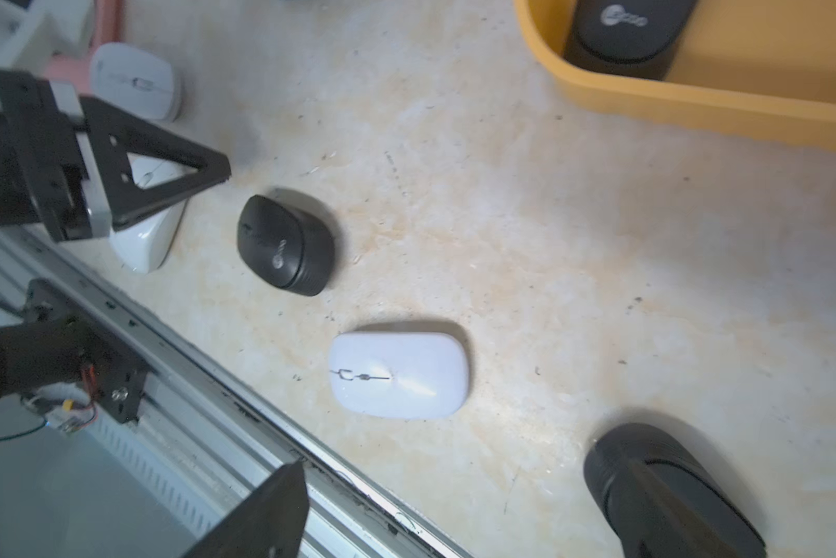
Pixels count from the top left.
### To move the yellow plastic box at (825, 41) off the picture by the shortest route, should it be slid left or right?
right

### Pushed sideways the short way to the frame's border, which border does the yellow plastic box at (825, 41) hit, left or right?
right

